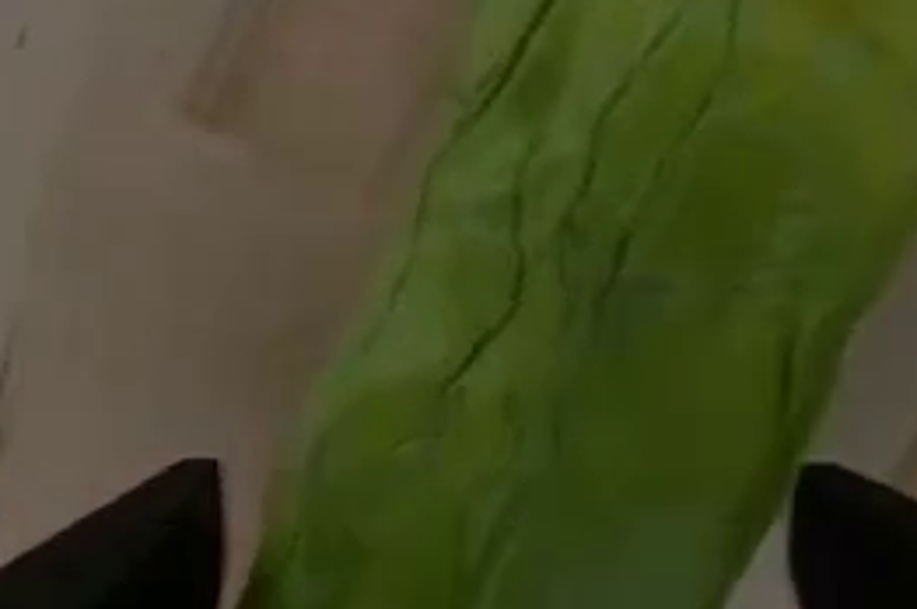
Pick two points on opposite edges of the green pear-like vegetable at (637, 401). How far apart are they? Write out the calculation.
Actual size ≈ 3.7 cm
Endpoints: (370, 302), (800, 462)
Size in the image = √((800 − 370)² + (462 − 302)²) = 459 px
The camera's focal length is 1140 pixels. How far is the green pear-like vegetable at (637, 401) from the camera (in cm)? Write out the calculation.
Depth = focal length × actual size / size in the image = 1140 × 3.7 / 459 = 9.2 cm
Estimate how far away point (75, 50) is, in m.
0.11
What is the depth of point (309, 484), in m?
0.09
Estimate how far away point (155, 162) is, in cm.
11.0
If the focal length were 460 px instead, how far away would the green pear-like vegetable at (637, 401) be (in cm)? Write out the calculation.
Depth = focal length × actual size / size in the image = 460 × 3.7 / 459 = 3.7 cm
